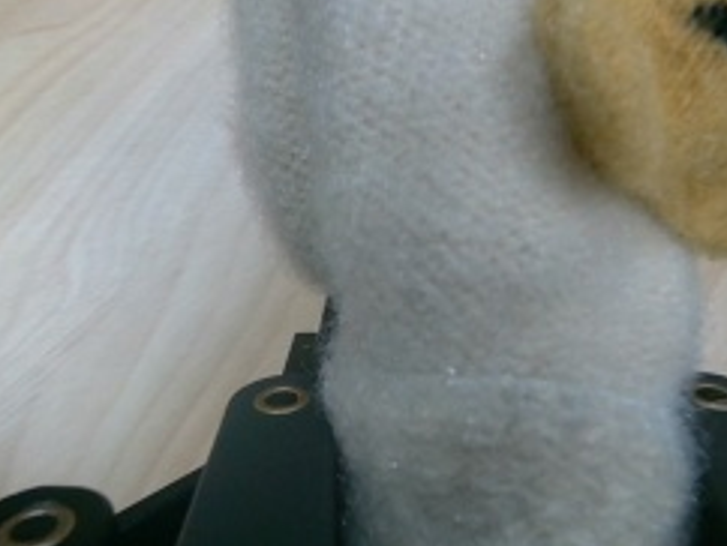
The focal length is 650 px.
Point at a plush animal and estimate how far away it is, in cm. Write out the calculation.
Pixel: (506, 274)
Edges: (332, 333), (691, 259)
Apparent size = √((691 - 332)² + (333 - 259)²) = 367 px
True size ≈ 4.1 cm
Distance from the camera = focal length · true size / apparent size = 650 · 4.1 / 367 = 7.3 cm
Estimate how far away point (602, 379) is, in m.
0.066
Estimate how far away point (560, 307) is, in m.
0.067
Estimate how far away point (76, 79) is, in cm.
24.1
